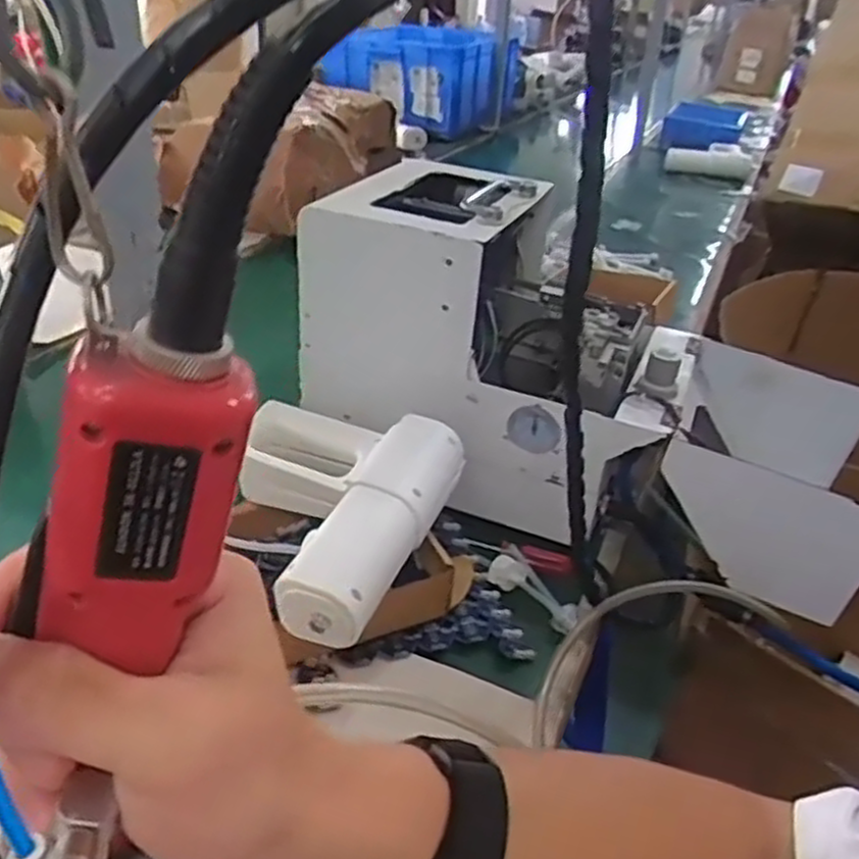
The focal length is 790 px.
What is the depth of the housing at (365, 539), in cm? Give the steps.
Endpoints: (333, 418), (333, 649)
Actual size ≈ 17.5 cm
Apparent size = 649 - 418 = 231 px
Depth = focal length * actual size / apparent size = 790 * 17.5 / 231 = 59.8 cm
